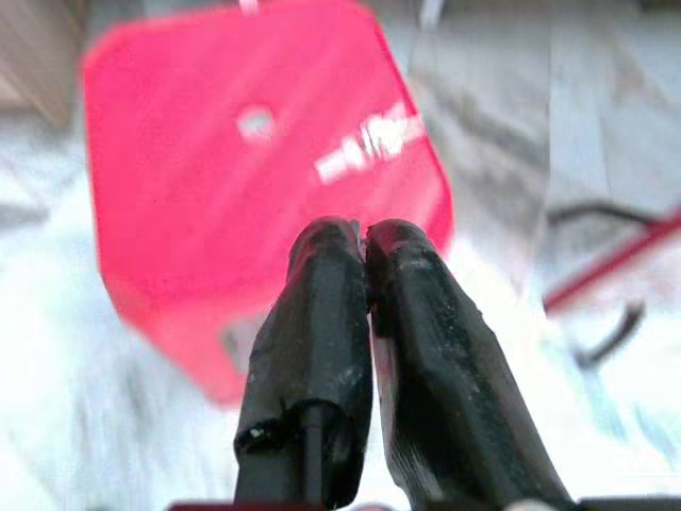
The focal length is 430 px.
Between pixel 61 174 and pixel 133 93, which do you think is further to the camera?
pixel 61 174

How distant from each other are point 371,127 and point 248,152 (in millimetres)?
96

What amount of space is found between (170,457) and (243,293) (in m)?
0.485

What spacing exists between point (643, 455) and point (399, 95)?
68.8cm

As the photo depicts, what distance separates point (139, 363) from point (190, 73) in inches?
20.00

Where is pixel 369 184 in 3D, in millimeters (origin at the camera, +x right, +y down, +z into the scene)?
(25, -45, 310)

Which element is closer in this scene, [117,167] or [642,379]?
[117,167]

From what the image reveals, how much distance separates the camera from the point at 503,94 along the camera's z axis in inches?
35.69

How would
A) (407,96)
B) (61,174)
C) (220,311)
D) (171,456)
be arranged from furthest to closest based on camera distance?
(61,174) > (171,456) > (407,96) > (220,311)

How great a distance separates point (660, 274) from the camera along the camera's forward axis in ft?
1.114

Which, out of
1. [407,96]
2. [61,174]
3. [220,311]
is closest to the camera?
[220,311]

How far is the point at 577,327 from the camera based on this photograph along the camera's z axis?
0.724 meters

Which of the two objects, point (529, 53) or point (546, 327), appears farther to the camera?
point (529, 53)

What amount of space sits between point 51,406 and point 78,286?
192 millimetres

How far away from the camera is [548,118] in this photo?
88.9 cm

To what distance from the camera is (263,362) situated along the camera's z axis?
0.210 feet

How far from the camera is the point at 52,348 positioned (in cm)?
69.4

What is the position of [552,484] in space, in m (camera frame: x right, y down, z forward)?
(0.029, 0.032, 0.056)

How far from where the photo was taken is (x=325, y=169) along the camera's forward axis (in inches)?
12.38

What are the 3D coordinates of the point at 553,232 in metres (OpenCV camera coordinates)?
(0.412, -0.026, 0.799)

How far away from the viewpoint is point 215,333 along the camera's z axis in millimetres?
333

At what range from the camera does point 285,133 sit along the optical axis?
0.326m

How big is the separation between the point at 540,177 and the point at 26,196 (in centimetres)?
98.6
